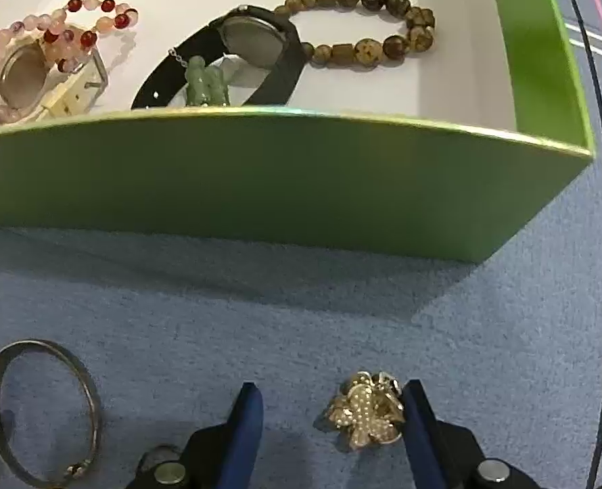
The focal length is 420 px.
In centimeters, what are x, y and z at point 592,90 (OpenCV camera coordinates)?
(13.6, -7.8, 15.4)

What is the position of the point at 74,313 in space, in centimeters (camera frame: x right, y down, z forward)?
(-8.7, 2.4, 14.1)

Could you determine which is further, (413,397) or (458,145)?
(413,397)

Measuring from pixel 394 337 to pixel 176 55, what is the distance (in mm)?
133

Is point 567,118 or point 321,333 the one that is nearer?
point 567,118

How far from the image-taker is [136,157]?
0.091 meters

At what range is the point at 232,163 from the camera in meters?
0.090

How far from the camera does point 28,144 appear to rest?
3.36 inches

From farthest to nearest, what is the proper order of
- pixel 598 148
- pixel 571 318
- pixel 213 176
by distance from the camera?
1. pixel 598 148
2. pixel 571 318
3. pixel 213 176

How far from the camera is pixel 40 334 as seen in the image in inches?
5.48

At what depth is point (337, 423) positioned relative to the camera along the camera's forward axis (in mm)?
115

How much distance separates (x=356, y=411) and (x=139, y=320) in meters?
0.080

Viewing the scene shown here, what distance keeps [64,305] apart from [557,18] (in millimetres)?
184

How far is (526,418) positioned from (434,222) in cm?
7.4

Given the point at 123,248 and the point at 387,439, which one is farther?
the point at 123,248

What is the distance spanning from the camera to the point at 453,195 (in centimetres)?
9.1

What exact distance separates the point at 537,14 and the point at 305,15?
115 millimetres

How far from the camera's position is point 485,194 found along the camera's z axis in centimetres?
8.7

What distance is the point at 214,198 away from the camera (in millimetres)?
110

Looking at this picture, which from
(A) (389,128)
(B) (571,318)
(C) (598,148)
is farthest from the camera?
(C) (598,148)

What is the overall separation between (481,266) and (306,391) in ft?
0.236

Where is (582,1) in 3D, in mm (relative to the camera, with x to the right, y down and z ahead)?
(163, -154, 177)

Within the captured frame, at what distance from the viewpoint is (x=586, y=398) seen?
11.3cm
